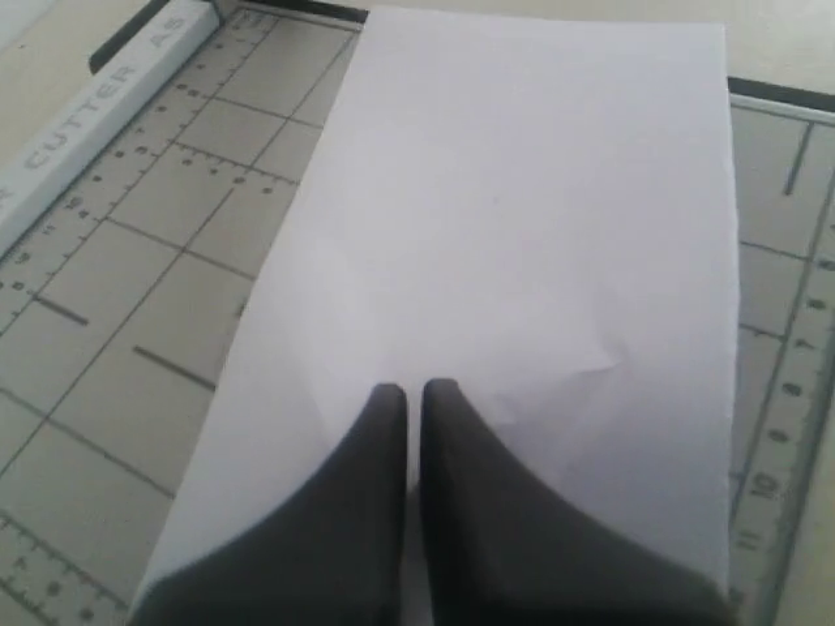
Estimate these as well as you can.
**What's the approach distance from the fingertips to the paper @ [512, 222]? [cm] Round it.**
That'd be 5 cm.

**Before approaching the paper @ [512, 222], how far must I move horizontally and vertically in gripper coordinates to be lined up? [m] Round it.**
The gripper should go 0.02 m right and 0.03 m up.

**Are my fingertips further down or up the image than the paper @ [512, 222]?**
In the image, the fingertips appear further down.

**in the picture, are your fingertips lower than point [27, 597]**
No.

